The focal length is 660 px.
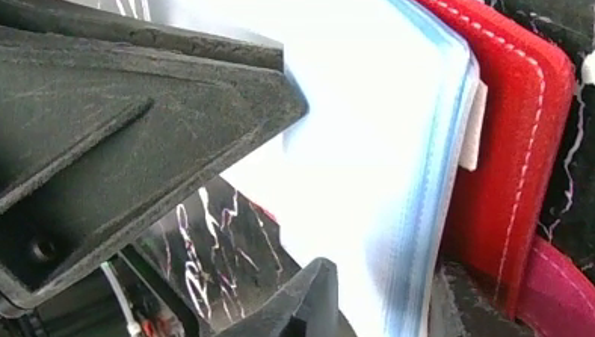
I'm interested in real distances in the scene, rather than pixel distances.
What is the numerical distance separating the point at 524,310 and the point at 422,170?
3.7cm

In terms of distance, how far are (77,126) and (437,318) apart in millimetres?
93

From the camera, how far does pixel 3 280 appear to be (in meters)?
0.163

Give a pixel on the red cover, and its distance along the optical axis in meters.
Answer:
[514, 130], 0.114 meters

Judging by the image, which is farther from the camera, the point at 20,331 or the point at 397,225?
the point at 20,331

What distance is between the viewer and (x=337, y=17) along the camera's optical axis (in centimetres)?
14.1

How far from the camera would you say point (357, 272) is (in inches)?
6.27

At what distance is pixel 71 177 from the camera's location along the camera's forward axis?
166mm

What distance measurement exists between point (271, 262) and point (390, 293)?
104 mm

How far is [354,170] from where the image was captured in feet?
0.491

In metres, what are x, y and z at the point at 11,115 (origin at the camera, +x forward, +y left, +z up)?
(0.159, 0.062, 0.012)

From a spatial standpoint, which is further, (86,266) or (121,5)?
(121,5)

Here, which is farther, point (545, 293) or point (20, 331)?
point (20, 331)

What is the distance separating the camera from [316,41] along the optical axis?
14.9 centimetres

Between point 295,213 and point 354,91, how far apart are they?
2.08 inches

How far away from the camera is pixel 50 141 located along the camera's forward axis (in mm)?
161

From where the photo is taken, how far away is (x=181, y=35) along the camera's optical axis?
0.169 m

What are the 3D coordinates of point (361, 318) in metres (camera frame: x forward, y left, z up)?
(0.162, -0.016, -0.037)
